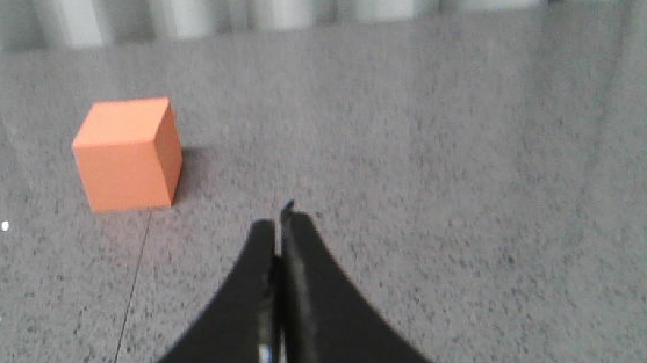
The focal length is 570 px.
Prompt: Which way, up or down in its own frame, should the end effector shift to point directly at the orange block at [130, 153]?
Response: Down.

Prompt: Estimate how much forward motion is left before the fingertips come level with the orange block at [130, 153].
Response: Approx. 271mm.

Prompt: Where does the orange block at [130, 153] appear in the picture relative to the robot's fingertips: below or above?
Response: Above.

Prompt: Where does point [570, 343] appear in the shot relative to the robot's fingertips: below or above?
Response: Below.

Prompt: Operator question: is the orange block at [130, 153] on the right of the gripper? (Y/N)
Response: N

